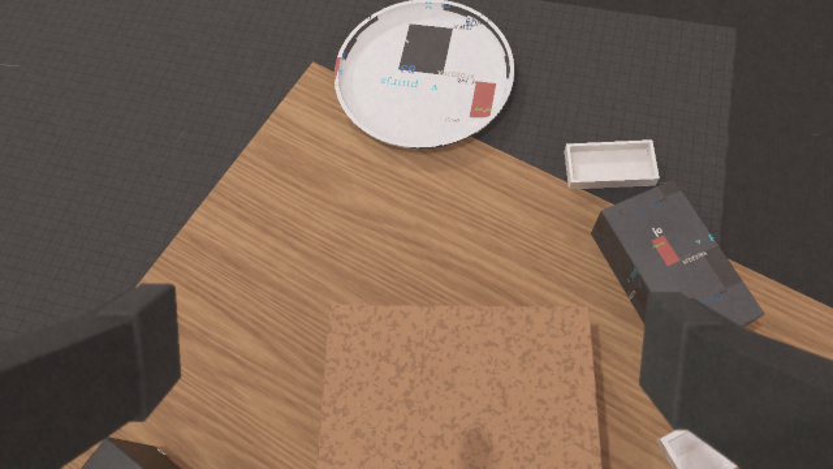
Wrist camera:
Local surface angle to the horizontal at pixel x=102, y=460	0°
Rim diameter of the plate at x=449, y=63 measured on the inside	15.8 centimetres
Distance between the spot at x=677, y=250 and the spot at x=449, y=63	27.1 centimetres
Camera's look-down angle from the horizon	67°
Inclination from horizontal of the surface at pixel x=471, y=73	0°
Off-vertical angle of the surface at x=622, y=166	90°
